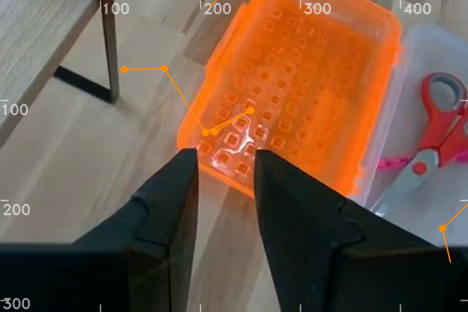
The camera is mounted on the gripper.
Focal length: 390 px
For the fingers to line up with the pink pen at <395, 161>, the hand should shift 155 mm to the right.
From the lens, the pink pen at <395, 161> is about 322 mm away.
